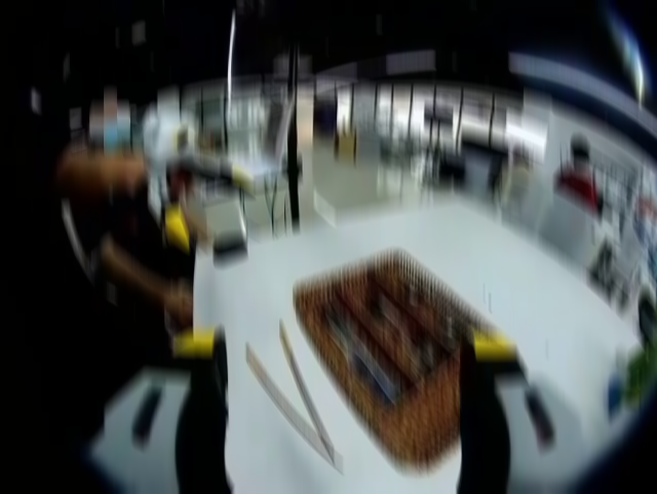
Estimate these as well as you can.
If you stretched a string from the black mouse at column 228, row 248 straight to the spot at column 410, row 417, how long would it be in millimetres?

Approximately 535 mm.

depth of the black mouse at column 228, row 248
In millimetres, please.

It's roughly 507 mm from the lens.

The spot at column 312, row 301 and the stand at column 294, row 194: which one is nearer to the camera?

Going with the spot at column 312, row 301.

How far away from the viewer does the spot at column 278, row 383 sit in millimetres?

The spot at column 278, row 383 sits about 262 mm away.

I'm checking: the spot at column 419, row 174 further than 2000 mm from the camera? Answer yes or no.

Yes

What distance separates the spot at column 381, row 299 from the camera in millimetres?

Close to 412 mm.

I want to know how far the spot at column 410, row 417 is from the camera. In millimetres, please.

Around 216 mm.

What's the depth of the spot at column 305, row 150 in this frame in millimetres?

5742 mm.

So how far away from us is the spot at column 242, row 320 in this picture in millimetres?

355 mm, roughly.

